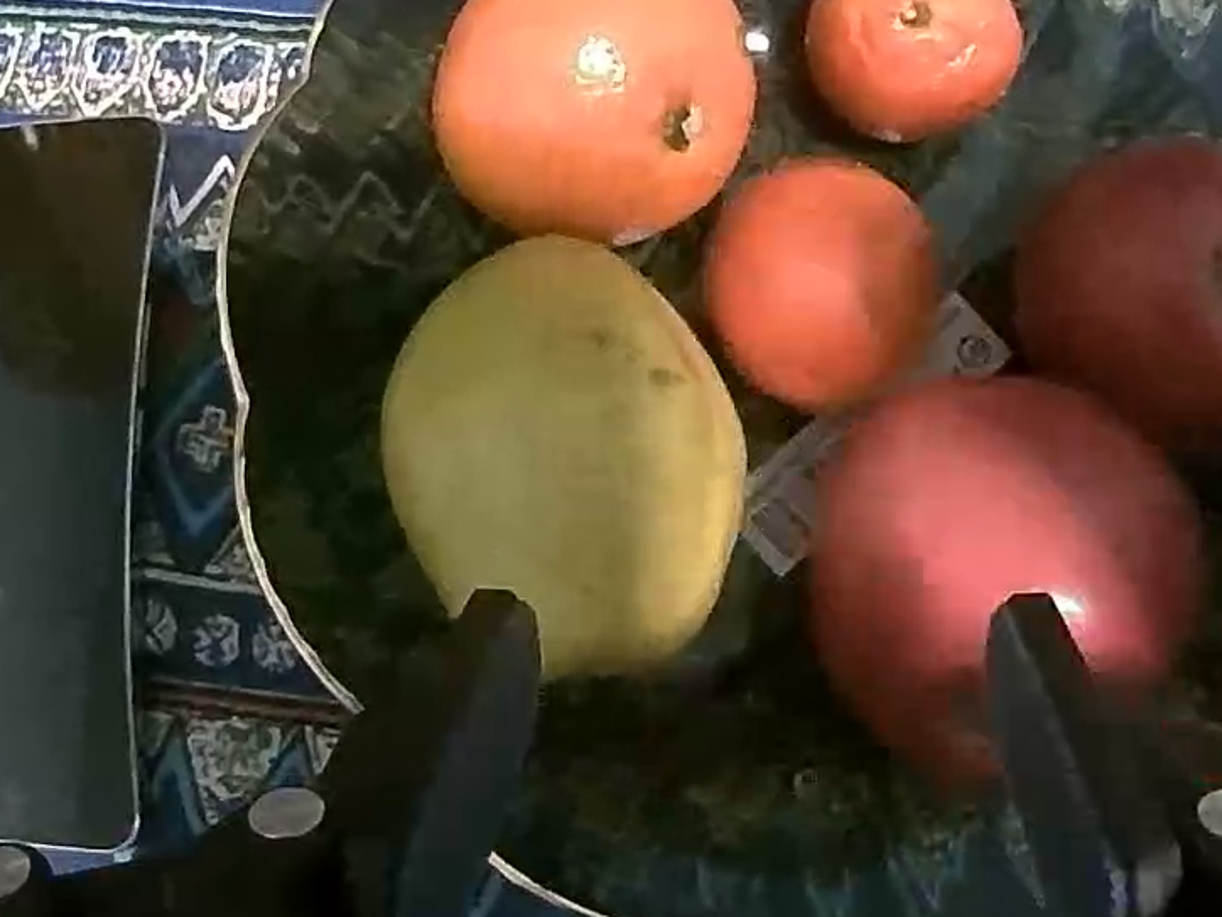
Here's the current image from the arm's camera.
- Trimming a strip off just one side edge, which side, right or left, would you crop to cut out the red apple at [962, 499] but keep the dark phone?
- right
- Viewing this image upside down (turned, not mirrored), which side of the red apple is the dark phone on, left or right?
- right
